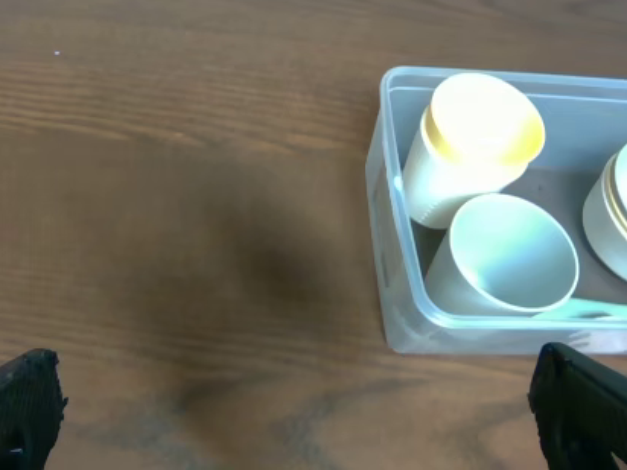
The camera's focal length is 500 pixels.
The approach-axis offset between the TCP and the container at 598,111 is 30 cm.
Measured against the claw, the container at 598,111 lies right.
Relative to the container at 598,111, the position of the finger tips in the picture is lower.
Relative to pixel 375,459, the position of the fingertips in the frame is higher.
